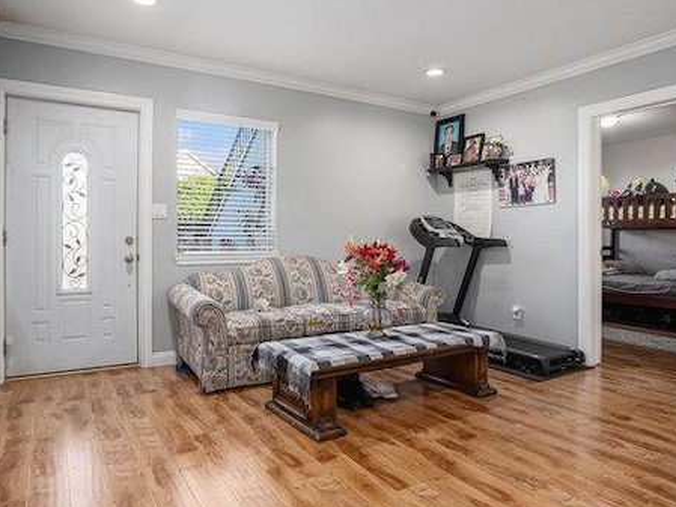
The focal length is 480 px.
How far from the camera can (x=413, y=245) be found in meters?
5.36

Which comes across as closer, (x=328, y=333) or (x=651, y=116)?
(x=328, y=333)

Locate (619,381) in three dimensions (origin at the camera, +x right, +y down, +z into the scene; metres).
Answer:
(2.15, 0.98, 3.70)

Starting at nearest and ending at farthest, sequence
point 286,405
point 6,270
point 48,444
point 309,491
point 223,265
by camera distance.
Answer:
point 309,491 → point 48,444 → point 286,405 → point 6,270 → point 223,265

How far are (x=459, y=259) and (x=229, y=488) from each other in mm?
3896

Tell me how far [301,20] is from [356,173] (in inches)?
75.1

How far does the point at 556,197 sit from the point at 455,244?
999mm

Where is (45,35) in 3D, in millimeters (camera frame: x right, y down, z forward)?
(-2159, -1615, 3480)

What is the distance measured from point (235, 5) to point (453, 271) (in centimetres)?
356

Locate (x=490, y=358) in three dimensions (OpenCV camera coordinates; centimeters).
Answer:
(132, 92, 421)

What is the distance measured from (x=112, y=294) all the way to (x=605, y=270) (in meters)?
5.81

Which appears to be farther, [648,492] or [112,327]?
[112,327]

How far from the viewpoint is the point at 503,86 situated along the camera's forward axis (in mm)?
4725

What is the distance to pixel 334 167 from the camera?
4.84m

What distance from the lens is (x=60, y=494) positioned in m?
1.98

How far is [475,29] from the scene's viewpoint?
11.4 ft

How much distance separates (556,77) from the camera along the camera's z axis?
4301 mm

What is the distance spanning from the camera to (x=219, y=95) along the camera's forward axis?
13.8 feet

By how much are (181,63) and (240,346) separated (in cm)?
242

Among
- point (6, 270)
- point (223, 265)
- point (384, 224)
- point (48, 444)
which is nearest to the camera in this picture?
point (48, 444)

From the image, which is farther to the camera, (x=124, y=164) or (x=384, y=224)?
(x=384, y=224)

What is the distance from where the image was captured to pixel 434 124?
5.54 meters

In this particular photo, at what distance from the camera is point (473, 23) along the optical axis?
133 inches
